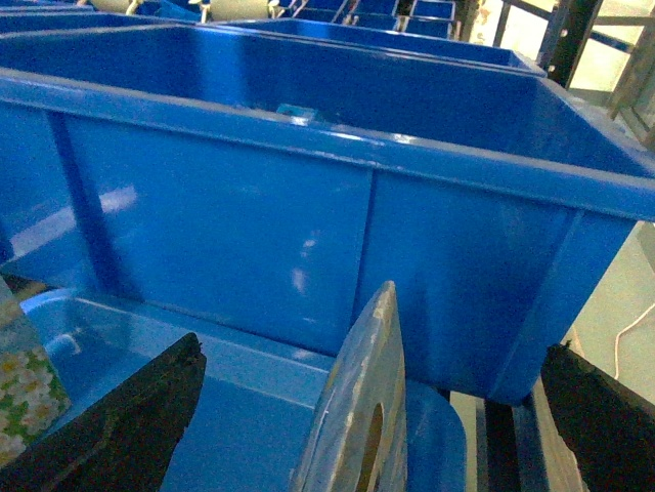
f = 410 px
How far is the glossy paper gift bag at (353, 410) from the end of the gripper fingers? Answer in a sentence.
The gap from the gripper tips to the glossy paper gift bag at (353, 410) is around 1.6 centimeters.
